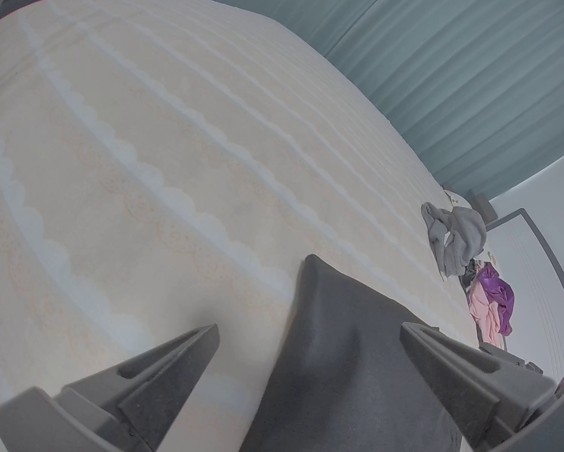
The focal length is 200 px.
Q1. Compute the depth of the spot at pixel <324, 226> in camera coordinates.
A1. approximately 19.1 cm

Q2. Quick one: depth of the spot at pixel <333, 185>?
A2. approximately 23.5 cm

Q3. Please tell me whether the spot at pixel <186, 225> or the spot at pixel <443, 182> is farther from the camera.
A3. the spot at pixel <443, 182>

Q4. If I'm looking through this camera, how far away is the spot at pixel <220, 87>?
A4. approximately 21.0 cm

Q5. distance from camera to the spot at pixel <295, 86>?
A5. approximately 33.9 cm

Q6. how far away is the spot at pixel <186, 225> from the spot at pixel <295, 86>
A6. approximately 35.5 cm

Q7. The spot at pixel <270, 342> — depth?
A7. approximately 11.3 cm

